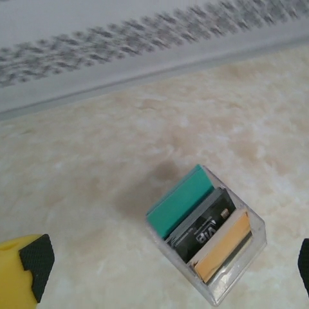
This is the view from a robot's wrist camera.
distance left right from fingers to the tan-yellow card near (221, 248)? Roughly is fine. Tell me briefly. Probably 0.05 meters to the right.
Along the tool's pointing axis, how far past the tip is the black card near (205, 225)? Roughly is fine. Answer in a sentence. That'd be 0.16 meters.
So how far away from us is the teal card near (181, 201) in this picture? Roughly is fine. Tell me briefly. Roughly 0.29 meters from the viewpoint.
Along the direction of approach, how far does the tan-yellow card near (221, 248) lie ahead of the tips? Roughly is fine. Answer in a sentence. I'd say 0.14 meters.
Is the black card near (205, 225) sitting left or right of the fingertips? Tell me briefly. Going by the photo, right.
